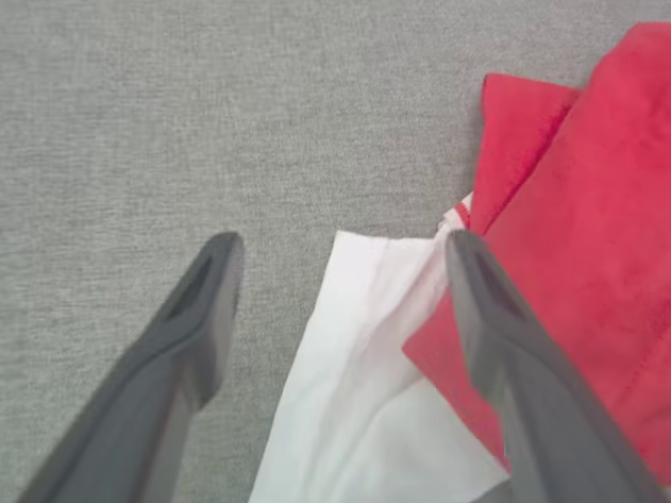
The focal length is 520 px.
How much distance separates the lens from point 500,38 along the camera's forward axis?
231 mm

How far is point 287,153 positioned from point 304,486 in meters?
0.115

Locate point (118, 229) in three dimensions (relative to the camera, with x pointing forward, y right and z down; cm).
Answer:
(18.3, -7.5, -0.8)

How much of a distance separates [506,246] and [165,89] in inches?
5.71

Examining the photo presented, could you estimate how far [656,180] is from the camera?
0.140 meters

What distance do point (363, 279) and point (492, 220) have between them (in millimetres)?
49

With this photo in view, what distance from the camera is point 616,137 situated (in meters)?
0.152

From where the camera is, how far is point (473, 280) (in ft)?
0.288

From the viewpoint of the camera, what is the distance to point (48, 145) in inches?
7.60

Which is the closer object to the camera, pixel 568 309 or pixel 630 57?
pixel 568 309

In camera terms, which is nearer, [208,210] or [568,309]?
[568,309]

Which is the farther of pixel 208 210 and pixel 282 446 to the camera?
pixel 208 210

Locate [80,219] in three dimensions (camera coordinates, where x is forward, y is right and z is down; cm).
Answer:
(18.3, -8.8, -1.1)

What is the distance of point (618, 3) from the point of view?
0.251 m

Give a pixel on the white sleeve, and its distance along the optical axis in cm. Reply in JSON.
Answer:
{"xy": [348, 418], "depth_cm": 17.0}

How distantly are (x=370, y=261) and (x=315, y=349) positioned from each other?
36 millimetres

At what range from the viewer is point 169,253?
181 millimetres

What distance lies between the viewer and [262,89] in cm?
20.9
